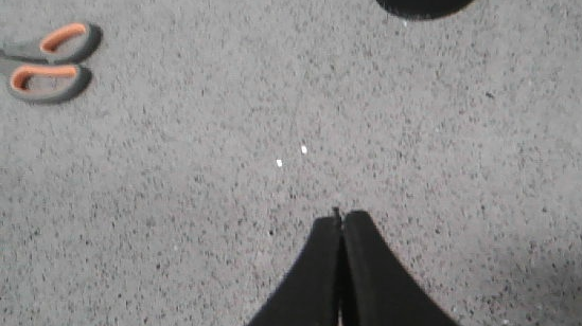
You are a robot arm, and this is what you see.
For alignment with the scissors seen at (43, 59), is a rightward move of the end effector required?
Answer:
nope
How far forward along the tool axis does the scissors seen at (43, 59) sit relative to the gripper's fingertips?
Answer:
33 centimeters more.
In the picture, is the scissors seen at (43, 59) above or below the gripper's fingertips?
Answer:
In the picture, the scissors seen at (43, 59) is above the gripper's fingertips.
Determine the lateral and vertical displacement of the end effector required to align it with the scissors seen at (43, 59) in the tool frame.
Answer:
Move the gripper 24 centimeters left and 4 centimeters down.
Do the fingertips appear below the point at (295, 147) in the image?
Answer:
Yep.
